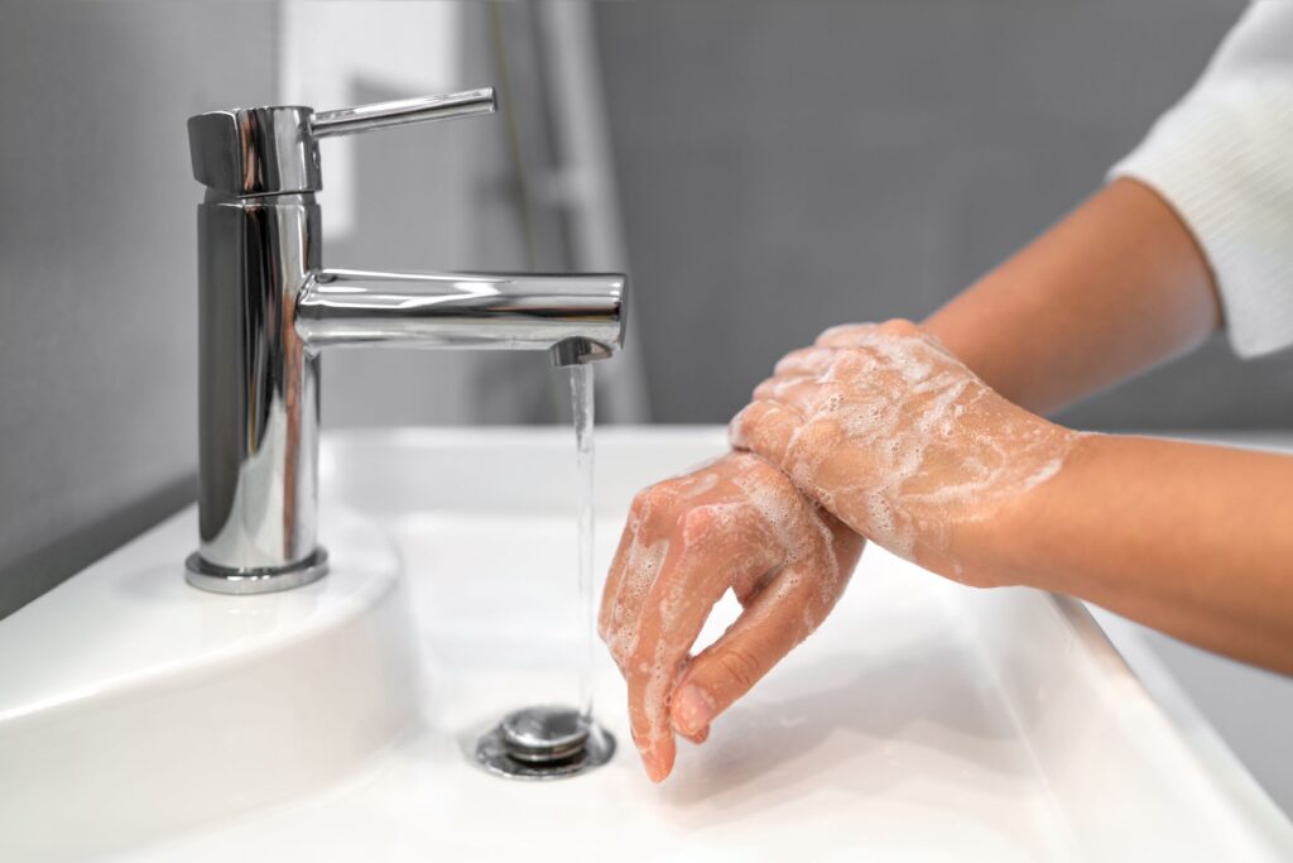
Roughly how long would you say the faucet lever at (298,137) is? 11.3 centimetres
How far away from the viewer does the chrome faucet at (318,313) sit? 66.5 centimetres
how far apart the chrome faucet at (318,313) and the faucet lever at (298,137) 6.6 centimetres
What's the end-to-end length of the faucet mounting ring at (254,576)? 5.6 centimetres
